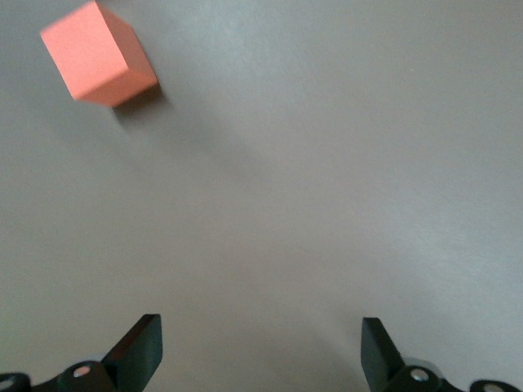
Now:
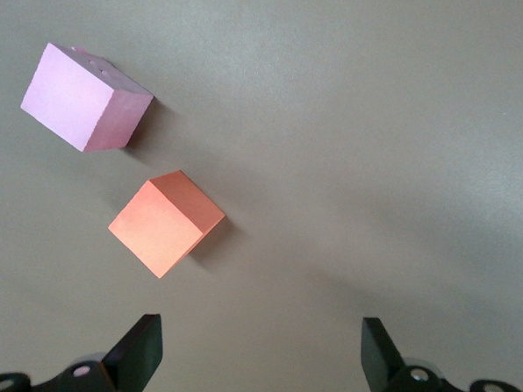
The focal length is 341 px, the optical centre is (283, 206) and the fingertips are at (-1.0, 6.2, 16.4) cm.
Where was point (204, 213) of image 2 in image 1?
[137, 61]
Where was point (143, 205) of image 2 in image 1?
[81, 23]
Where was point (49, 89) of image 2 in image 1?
out of view
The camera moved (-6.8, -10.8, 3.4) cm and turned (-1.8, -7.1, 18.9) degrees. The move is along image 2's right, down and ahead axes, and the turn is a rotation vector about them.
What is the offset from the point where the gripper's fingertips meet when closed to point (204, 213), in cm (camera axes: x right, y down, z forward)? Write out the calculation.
Match in image 1: (137, 61)
Lens distortion: small
With the camera's turn undone = (137, 61) rotated by (1.8, 7.1, -18.9) degrees = (144, 103)
Shift in y = 103 − 213 = -110 px
Pixels from centre = 103 − 206 = -103 px
Depth = (focal length × move down − pixels from centre × move ahead) / shift = (341 × (-10.8) − (-103) × 3.4) / (-110) = (-3682.8 − (-350.2)) / (-110) = -3332.6 / (-110) = 30.3 cm
Right of the camera = (x − centre x) × depth / focal length = (204 − 283) × 30.3 / 341 = -7.0 cm
Down from the camera = (y − centre y) × depth / focal length = (213 − 206) × 30.3 / 341 = 0.6 cm
Offset = (right, down, depth) − fingertips = (-7.0, 0.6, 30.3) − (-1.0, 6.2, 16.4) = (-6.0, -5.6, 13.9) cm
Between the fingers? no
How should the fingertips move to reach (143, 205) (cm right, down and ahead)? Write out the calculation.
Match in image 1: (81, 23)
Lens distortion: small
With the camera's turn undone = (81, 23) rotated by (1.8, 7.1, -18.9) degrees = (86, 88)
Shift in y = 88 − 205 = -117 px
Pixels from centre = 88 − 206 = -118 px
Depth = (focal length × move down − pixels from centre × move ahead) / shift = (341 × (-10.8) − (-118) × 3.4) / (-117) = (-3682.8 − (-401.2)) / (-117) = -3281.6 / (-117) = 28.0 cm
Right of the camera = (x − centre x) × depth / focal length = (143 − 283) × 28.0 / 341 = -11.5 cm
Down from the camera = (y − centre y) × depth / focal length = (205 − 206) × 28.0 / 341 = -0.1 cm
Offset = (right, down, depth) − fingertips = (-11.5, -0.1, 28.0) − (-1.0, 6.2, 16.4) = (-10.5, -6.3, 11.6) cm
Between the fingers? no
